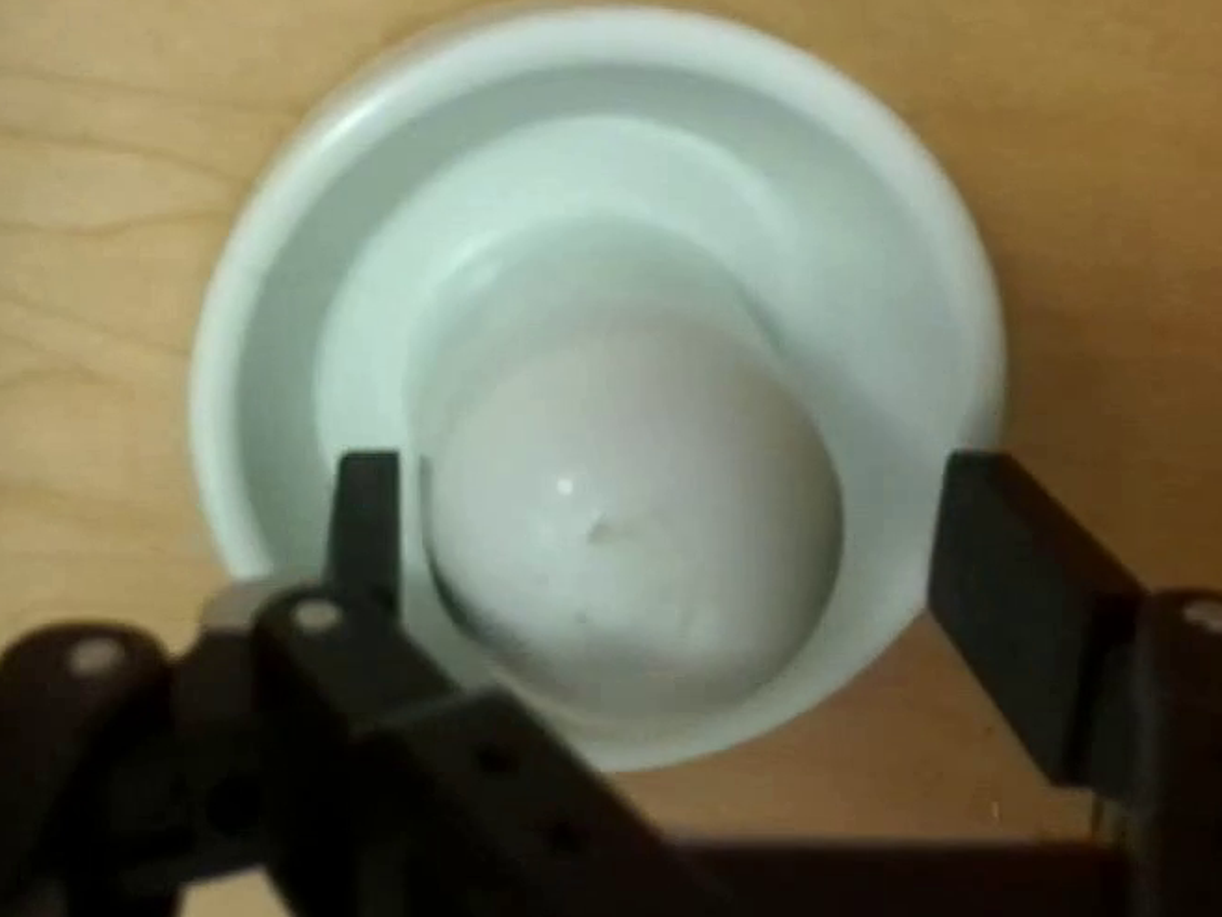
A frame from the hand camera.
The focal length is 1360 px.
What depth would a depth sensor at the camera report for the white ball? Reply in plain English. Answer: The white ball is at a depth of 12.6 centimetres.
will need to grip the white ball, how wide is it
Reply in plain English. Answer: From the image, the width of the white ball is estimated at 4.0 centimetres.
